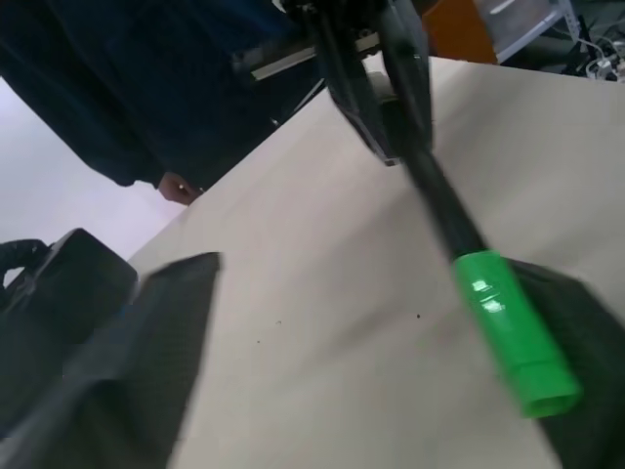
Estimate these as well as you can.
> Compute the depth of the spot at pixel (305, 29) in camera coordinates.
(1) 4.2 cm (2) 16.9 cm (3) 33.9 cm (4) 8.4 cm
(2) 16.9 cm
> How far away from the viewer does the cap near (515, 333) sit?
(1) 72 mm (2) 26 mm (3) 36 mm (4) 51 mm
(1) 72 mm
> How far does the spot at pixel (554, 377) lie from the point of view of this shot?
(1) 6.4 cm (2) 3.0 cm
(1) 6.4 cm
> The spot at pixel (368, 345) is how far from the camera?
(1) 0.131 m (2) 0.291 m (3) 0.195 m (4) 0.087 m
(3) 0.195 m
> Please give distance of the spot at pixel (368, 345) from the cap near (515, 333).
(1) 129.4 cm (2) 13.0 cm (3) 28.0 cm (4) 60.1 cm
(2) 13.0 cm
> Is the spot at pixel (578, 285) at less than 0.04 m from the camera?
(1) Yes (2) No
(2) No
